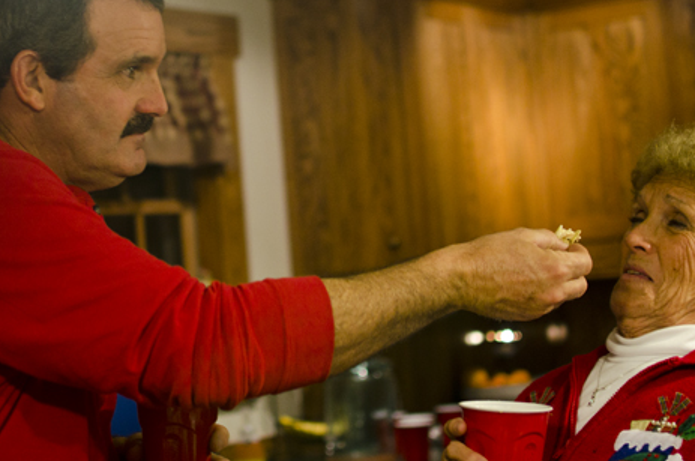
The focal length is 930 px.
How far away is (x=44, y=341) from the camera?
0.88 m

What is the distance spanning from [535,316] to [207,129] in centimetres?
269

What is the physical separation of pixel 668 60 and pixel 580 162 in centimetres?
59

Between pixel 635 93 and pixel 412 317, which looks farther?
pixel 635 93

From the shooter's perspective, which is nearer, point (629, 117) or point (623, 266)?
point (623, 266)

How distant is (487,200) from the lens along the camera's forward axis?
167 inches

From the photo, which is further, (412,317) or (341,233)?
(341,233)

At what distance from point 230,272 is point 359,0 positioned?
1200mm

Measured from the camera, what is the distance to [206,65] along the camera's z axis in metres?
3.61

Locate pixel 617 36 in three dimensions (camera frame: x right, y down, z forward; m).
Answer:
(1.23, -0.89, 4.31)

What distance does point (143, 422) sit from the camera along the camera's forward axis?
1127mm

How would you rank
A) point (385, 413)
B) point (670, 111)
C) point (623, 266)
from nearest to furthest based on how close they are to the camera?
point (623, 266) < point (385, 413) < point (670, 111)

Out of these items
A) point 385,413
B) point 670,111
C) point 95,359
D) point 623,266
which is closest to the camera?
point 95,359

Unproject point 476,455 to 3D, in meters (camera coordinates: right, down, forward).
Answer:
(0.16, 0.28, 1.14)

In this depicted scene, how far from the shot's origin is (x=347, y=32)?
146 inches

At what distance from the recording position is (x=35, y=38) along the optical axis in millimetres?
1052

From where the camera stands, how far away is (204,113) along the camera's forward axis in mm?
3575

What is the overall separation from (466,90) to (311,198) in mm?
916

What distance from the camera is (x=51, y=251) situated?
2.90 feet

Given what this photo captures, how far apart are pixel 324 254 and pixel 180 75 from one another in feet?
3.00

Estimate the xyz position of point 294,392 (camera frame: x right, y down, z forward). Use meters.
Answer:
(-0.21, 0.63, 3.62)

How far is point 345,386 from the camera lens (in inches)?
141

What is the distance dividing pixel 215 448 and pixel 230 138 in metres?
2.63
